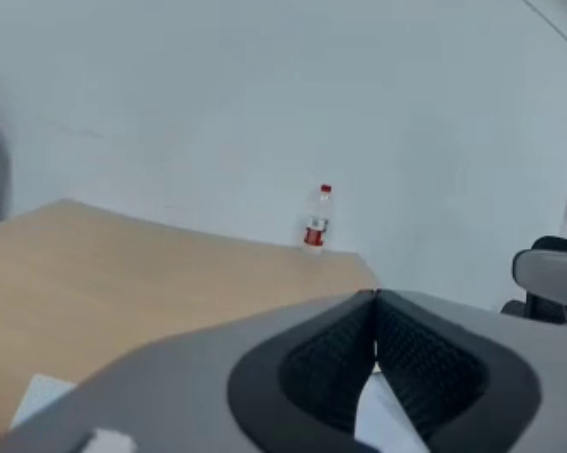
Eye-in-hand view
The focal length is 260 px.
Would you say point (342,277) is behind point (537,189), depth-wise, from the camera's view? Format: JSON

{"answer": false}

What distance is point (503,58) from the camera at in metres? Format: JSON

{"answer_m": 0.668}

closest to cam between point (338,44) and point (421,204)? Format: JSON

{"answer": "point (338,44)"}

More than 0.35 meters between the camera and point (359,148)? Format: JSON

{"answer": true}

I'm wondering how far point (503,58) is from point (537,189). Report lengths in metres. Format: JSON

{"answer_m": 0.730}

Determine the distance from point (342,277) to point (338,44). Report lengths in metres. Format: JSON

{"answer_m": 0.717}

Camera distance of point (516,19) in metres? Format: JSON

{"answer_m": 0.597}

